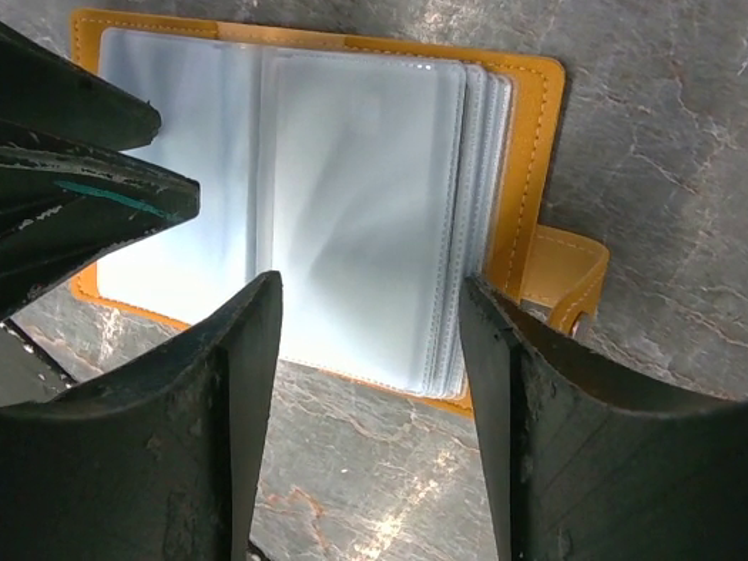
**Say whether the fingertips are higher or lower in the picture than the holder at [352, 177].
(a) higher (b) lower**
(b)

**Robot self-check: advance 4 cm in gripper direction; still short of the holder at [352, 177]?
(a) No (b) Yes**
(a)

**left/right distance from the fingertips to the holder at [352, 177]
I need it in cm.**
0.4 cm left

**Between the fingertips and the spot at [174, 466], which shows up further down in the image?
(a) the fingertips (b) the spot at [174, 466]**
(b)

